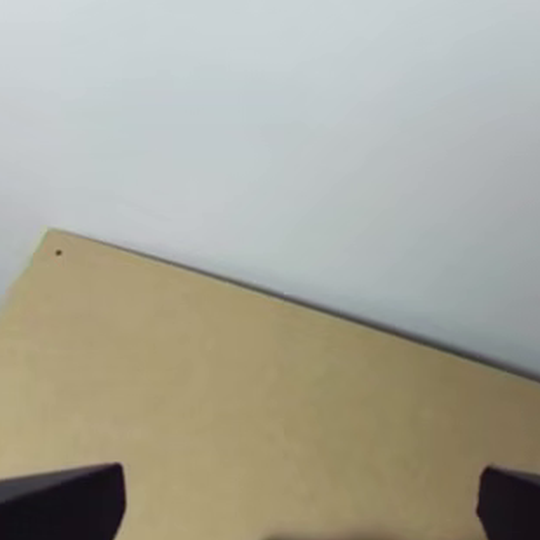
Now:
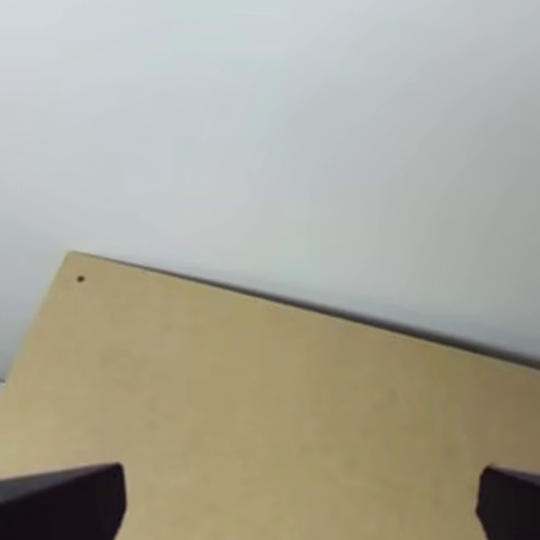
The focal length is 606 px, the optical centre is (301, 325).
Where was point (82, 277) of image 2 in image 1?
[60, 255]
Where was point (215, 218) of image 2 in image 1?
[183, 203]
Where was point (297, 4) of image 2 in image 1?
[262, 15]
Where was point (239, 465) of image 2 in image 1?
[189, 424]
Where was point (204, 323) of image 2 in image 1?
[167, 298]
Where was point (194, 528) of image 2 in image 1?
[144, 476]
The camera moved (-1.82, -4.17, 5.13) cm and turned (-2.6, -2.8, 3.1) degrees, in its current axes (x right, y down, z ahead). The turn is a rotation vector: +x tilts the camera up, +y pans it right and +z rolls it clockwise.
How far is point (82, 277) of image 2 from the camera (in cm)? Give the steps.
Match in image 1: (60, 255)
Lens distortion: too large to triangulate
Depth by eye: about 50.6 cm
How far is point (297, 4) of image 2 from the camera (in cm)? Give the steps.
Match in image 1: (262, 15)
Lens distortion: too large to triangulate
Depth by eye: about 31.5 cm
